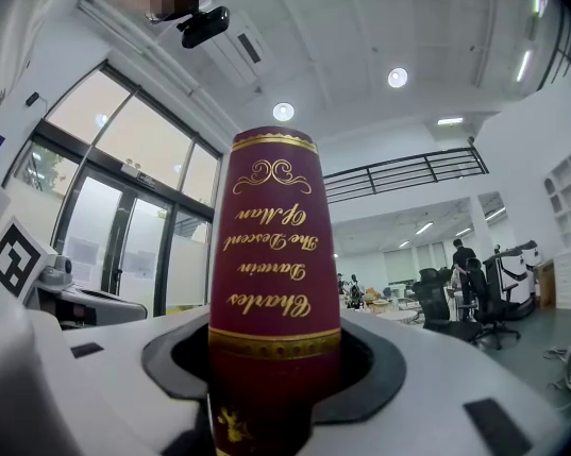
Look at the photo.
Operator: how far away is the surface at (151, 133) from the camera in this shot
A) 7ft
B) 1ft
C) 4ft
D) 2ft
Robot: A
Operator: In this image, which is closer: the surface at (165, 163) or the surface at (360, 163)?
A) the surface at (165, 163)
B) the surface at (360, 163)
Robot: A
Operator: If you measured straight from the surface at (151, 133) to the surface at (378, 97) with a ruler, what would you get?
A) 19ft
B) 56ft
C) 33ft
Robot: A
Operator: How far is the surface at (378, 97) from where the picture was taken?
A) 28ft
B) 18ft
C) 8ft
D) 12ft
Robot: D
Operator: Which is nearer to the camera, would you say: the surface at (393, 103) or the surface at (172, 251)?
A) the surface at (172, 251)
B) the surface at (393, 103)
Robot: A
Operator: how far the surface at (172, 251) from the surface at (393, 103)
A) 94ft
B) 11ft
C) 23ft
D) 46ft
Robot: C
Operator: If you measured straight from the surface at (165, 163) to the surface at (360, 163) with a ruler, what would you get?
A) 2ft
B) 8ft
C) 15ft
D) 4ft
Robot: C
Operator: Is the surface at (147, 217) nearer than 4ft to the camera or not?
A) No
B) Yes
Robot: A
